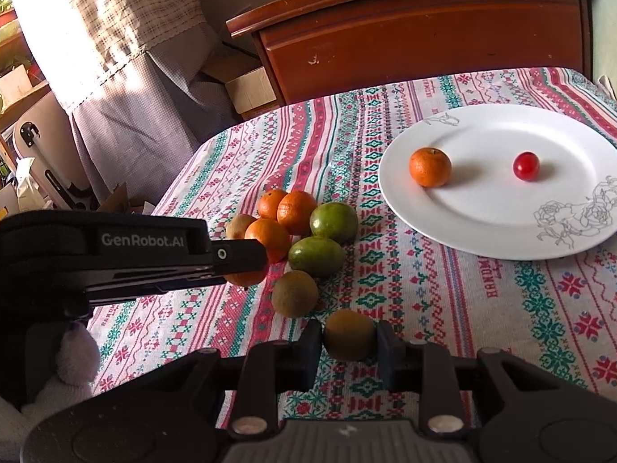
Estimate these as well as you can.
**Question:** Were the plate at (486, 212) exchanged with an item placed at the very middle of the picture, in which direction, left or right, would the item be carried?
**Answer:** right

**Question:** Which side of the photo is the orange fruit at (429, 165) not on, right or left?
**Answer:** left

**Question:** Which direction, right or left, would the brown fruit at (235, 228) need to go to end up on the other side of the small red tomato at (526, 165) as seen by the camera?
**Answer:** right

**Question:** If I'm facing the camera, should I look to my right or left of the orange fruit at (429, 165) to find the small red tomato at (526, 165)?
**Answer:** left

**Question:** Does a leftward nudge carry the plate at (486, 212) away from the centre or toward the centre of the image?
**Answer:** toward the centre

